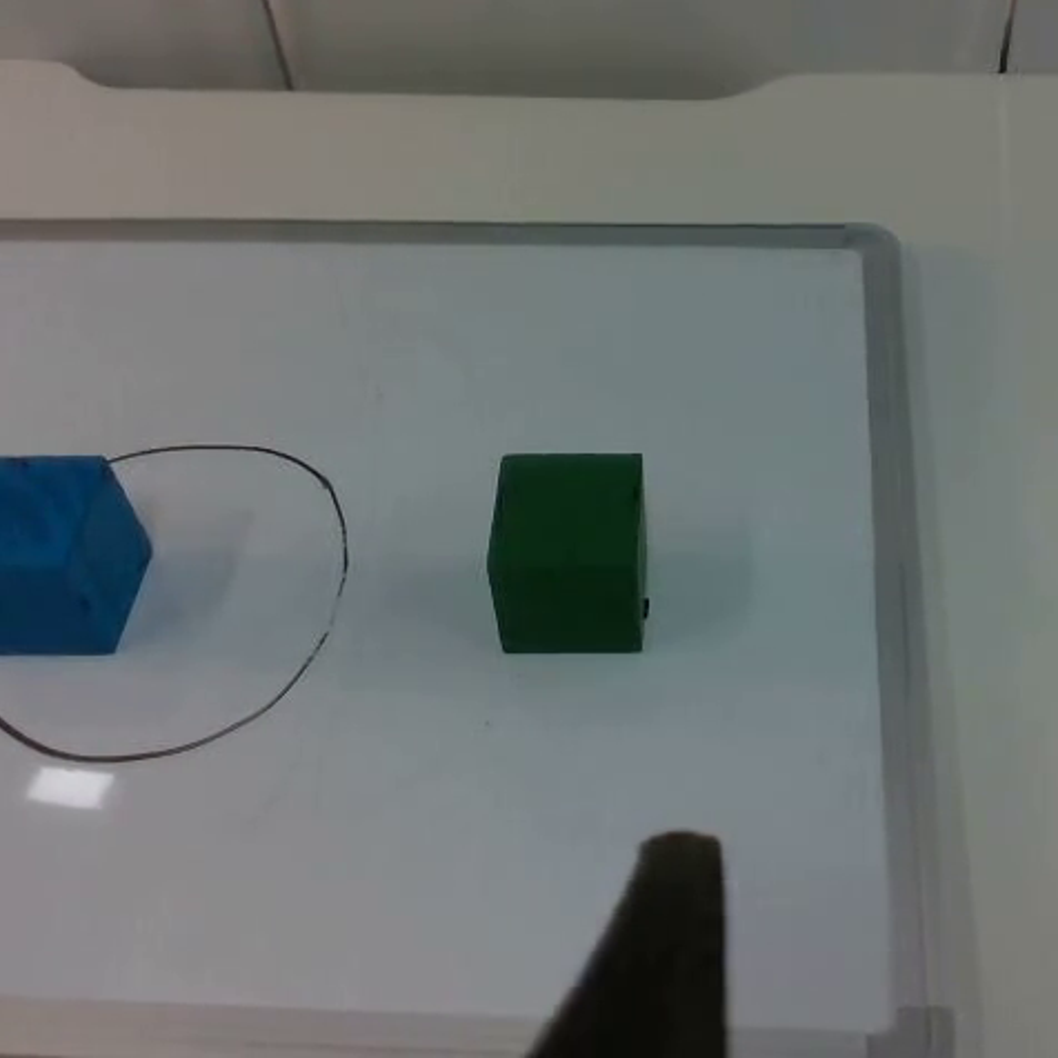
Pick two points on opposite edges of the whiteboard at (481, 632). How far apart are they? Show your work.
Real size ≈ 26.6 cm
Edges: (127, 632), (876, 632)
Size in pixels = 876 - 127 = 749 px
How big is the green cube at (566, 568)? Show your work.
Real size ≈ 6.8 cm
Edges: (566, 454), (566, 652)
Size in pixels = 652 - 454 = 198 px
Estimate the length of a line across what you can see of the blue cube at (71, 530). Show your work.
Real size ≈ 6.7 cm
Edges: (71, 458), (71, 654)
Size in pixels = 654 - 458 = 196 px
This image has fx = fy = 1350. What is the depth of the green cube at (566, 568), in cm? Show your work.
Depth = focal length * real size / size in pixels = 1350 * 6.8 / 198 = 46.4 cm
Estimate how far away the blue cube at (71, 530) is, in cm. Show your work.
Depth = focal length * real size / size in pixels = 1350 * 6.7 / 196 = 46.1 cm
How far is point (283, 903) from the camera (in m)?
0.41
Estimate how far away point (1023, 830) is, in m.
0.43
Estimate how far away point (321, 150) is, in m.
0.69
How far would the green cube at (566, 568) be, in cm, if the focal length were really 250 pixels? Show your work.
Depth = focal length * real size / size in pixels = 250 * 6.8 / 198 = 8.6 cm
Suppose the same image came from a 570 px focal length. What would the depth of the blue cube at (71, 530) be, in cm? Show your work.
Depth = focal length * real size / size in pixels = 570 * 6.7 / 196 = 19.5 cm
